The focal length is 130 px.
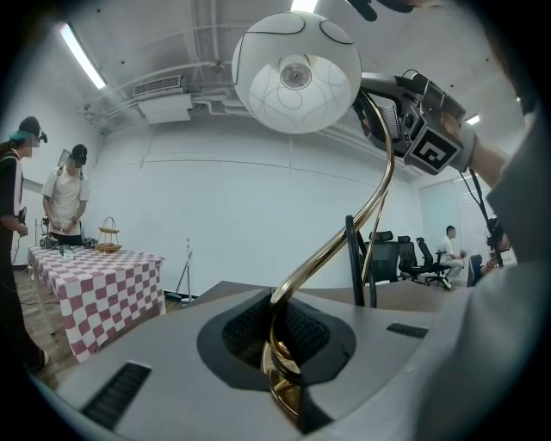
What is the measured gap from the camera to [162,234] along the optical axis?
1.553m

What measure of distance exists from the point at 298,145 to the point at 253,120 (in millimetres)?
932

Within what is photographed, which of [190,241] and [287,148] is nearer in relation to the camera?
[190,241]

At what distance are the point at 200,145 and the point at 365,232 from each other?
325.8cm

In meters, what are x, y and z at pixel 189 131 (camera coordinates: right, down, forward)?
(-1.481, -1.547, 1.742)

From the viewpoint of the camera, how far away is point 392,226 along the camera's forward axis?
2408 millimetres

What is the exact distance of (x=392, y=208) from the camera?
8.066 ft

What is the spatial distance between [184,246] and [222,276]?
0.694 metres

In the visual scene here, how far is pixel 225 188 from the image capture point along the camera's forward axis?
1.797 m

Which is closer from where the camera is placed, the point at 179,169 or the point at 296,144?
the point at 179,169

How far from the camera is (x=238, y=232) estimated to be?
178.4 centimetres

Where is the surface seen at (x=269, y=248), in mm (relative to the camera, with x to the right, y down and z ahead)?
(-82, 402, 1847)

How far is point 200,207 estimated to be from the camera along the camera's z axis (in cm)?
170.4

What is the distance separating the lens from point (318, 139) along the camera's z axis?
219.3cm

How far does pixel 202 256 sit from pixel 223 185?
1057mm

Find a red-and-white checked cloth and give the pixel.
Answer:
(95,284)

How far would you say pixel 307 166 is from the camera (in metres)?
2.084

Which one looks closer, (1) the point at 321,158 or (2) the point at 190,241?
(2) the point at 190,241
